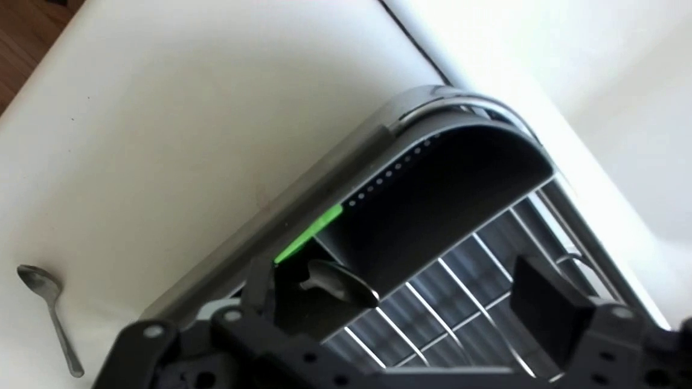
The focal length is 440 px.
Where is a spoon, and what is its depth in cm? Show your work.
Position in the image: (348, 287)
Edge pixels: (308, 272), (378, 295)
Span in the image = sqrt((378 - 308)^2 + (295 - 272)^2) = 74 px
Real span: about 4.0 cm
Depth = focal length * real span / span in the image = 440 * 4.0 / 74 = 23.8 cm
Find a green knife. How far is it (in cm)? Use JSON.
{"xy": [309, 234], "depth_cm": 20.2}
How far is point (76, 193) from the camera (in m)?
0.37
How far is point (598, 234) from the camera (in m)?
0.24
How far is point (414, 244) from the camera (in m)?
0.23
